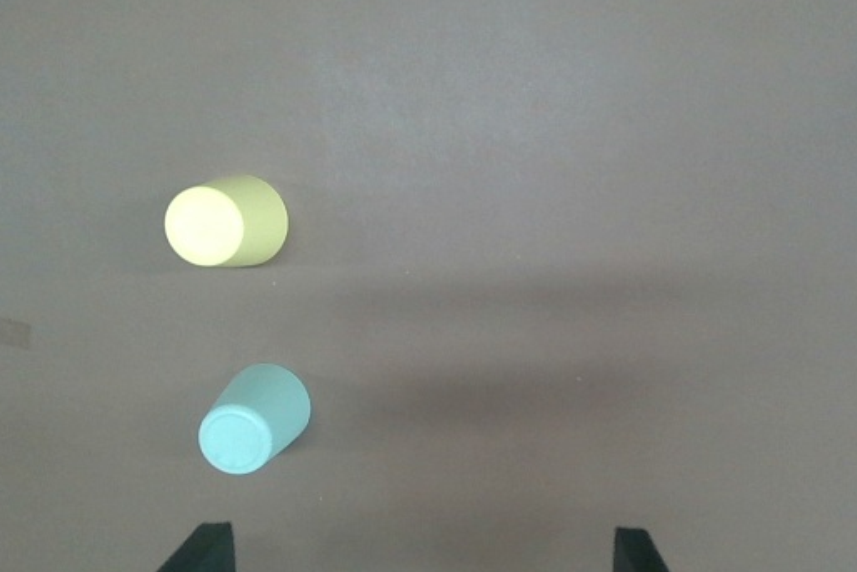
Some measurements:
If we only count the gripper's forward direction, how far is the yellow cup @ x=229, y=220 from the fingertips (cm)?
30.8 cm
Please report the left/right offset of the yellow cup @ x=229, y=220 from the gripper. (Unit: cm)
left 16.0 cm
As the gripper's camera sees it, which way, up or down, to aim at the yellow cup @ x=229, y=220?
up
